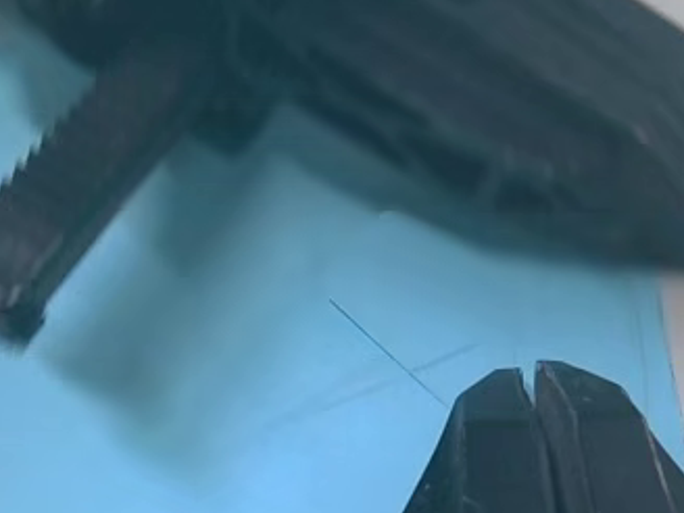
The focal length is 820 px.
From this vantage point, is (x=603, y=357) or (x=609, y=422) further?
(x=603, y=357)

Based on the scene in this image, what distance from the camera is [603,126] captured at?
0.300ft

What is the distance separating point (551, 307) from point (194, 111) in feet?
0.172

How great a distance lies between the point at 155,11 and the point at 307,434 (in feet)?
0.180

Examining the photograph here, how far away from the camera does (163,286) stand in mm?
125

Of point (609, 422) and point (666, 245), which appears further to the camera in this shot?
point (666, 245)

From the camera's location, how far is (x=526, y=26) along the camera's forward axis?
0.094 meters

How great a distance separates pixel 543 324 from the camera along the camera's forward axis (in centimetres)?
10.8

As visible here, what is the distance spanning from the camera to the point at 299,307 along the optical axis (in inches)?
4.67

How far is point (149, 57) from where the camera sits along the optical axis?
103 millimetres

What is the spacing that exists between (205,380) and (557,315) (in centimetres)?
4.9

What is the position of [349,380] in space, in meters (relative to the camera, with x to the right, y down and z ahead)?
(0.001, 0.017, 0.110)

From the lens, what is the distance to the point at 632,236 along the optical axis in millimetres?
99

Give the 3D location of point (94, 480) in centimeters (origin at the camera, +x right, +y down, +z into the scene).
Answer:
(-3.2, 3.0, 11.1)

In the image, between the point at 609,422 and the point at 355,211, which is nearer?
the point at 609,422

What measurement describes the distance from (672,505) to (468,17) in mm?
58

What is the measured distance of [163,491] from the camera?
108 millimetres

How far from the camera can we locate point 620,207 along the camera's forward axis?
0.094m

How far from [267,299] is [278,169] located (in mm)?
22

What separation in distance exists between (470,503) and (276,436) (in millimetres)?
47

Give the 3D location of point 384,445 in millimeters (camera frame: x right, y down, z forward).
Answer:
(6, 24, 104)
